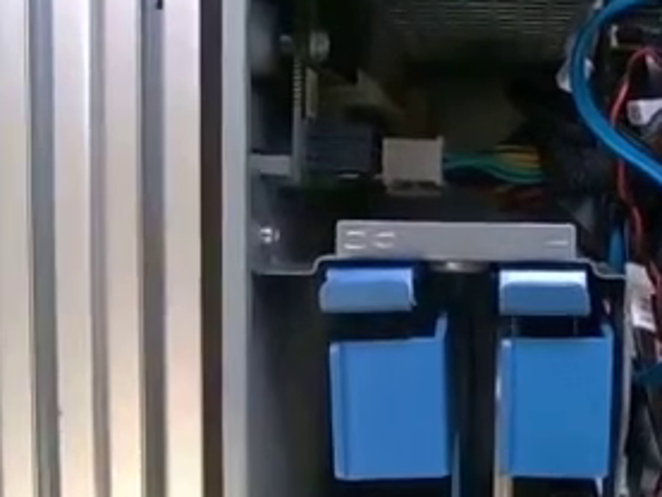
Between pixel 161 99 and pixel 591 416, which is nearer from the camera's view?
pixel 591 416

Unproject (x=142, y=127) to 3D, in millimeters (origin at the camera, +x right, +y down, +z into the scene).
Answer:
(-62, -40, 337)

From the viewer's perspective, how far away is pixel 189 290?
0.334m

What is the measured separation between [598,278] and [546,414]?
2.7 cm

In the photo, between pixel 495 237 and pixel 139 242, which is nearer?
pixel 495 237

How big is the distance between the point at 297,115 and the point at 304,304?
0.123 ft

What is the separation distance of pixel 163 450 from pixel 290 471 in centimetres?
14.3

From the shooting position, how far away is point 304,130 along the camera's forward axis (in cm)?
18.9

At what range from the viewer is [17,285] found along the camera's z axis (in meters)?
0.344

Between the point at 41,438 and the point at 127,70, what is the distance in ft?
0.426

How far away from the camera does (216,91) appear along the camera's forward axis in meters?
0.168

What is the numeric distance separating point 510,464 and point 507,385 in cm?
1.5

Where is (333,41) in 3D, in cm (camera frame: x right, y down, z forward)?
(0.1, -4.2, 19.9)

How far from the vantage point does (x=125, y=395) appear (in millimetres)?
339

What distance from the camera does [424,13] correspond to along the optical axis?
0.229 meters

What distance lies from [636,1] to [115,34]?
19.7 cm

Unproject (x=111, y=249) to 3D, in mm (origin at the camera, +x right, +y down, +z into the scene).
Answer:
(-73, 1, 339)

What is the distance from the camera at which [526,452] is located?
0.557ft

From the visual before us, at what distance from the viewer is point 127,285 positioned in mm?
338

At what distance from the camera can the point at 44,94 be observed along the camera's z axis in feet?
1.120

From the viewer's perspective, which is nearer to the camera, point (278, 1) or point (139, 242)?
point (278, 1)
